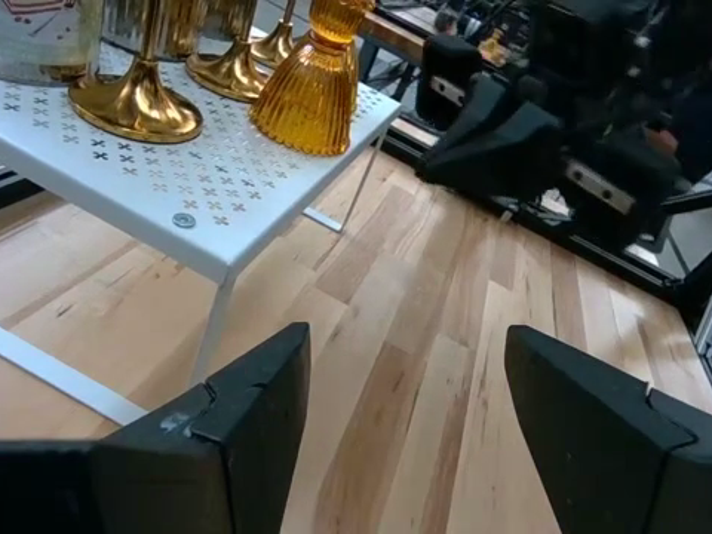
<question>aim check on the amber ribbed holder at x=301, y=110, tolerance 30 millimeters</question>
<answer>no</answer>
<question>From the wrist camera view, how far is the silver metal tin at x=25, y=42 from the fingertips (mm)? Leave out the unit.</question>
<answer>250</answer>
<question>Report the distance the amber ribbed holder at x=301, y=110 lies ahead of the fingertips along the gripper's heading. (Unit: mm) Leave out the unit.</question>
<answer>221</answer>
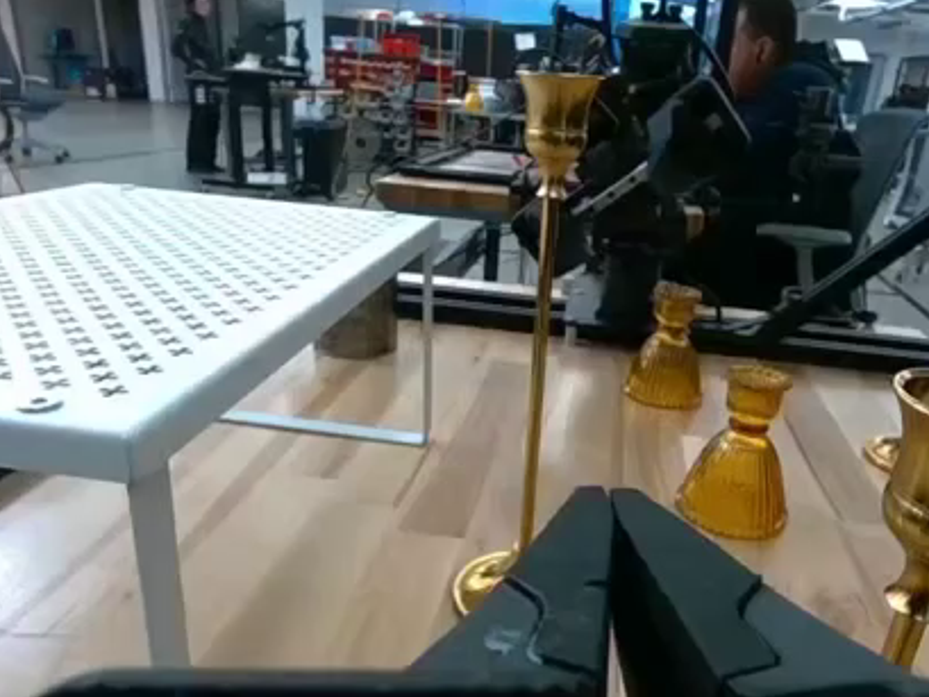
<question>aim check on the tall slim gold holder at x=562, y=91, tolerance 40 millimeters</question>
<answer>no</answer>
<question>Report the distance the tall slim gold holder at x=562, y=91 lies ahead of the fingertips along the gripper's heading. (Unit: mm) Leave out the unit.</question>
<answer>189</answer>
